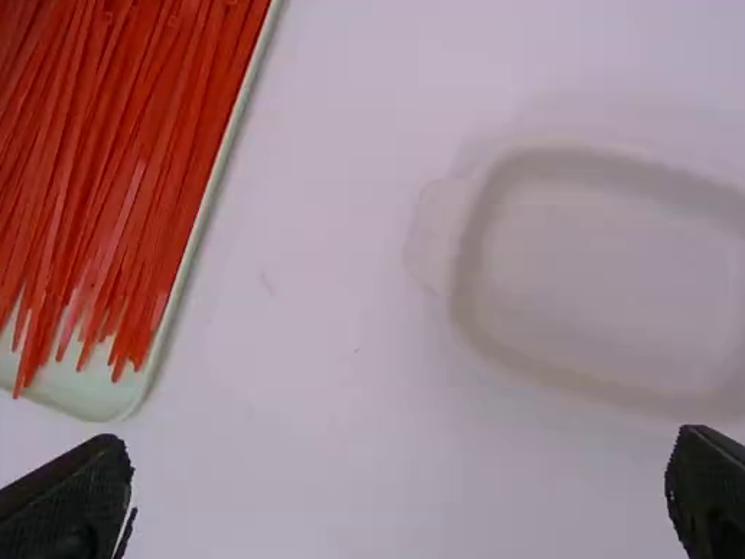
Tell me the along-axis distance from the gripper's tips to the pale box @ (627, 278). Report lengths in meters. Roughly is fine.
0.23 m

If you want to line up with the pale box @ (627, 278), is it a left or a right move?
right

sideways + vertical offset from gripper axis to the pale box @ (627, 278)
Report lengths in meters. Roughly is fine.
right 0.14 m, down 0.09 m

